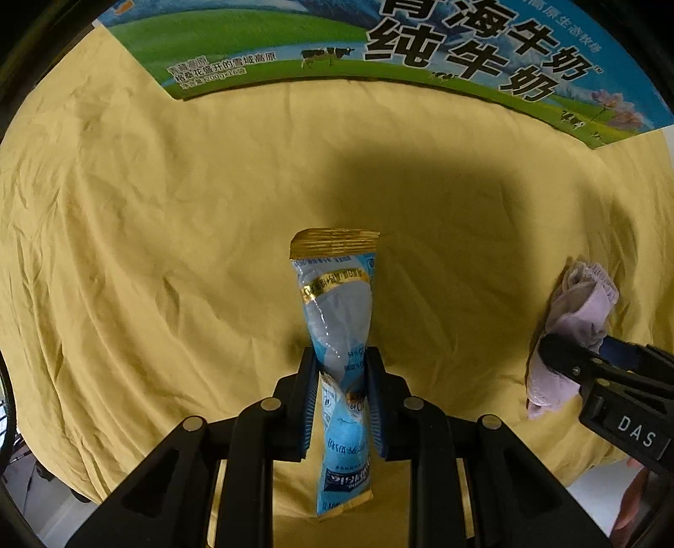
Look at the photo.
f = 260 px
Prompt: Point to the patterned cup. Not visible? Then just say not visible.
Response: not visible

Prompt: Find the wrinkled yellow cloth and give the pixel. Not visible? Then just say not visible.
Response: (168, 235)

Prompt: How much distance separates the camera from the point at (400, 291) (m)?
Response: 0.115

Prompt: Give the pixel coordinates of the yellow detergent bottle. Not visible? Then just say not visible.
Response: not visible

